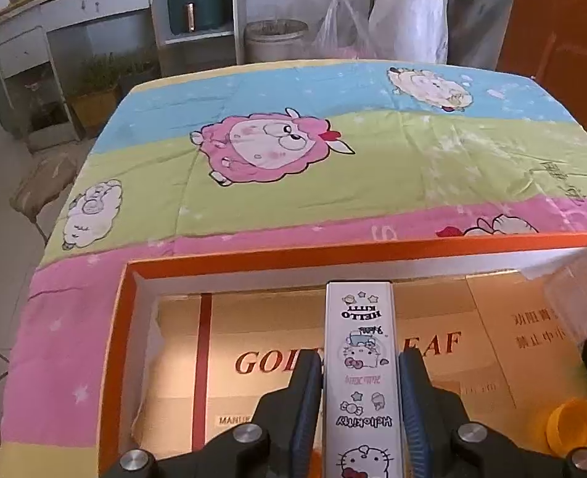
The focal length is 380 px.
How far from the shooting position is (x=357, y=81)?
0.379 m

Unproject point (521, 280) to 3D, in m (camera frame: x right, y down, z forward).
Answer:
(0.135, 0.024, 0.196)

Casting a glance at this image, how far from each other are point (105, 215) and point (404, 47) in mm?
1199

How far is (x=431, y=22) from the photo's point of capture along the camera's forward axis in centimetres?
105.5

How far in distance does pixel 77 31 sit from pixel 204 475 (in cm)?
191.9

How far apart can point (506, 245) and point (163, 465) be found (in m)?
0.194

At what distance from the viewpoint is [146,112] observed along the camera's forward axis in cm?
36.4

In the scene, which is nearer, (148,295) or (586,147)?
(148,295)

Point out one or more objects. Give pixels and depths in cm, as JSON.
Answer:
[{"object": "orange-rimmed cardboard tray", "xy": [365, 252], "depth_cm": 18.6}]

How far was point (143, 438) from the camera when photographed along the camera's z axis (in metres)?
0.151

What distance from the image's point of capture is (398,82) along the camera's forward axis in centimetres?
37.7

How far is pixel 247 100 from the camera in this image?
35.9 cm

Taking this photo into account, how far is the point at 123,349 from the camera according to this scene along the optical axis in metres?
0.163

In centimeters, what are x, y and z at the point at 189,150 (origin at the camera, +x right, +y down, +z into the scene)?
(-8.9, -7.4, 30.6)

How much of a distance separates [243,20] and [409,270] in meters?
1.553

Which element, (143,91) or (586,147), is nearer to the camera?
(586,147)

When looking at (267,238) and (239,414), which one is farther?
(267,238)

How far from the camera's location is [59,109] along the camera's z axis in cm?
148.6
